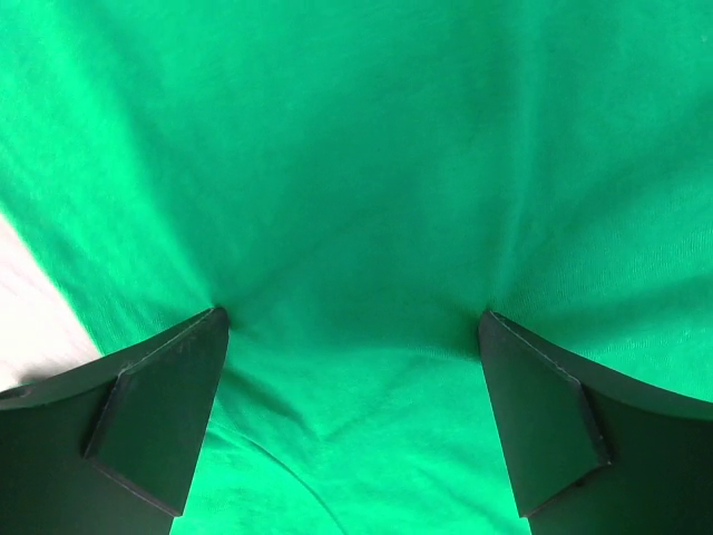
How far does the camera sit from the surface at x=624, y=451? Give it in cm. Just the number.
6.8
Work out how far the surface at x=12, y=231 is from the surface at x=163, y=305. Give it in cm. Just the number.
5.2
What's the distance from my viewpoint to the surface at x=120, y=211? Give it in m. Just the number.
0.136
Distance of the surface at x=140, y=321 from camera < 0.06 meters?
no
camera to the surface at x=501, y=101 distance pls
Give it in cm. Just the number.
11.5
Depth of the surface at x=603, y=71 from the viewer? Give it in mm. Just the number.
111
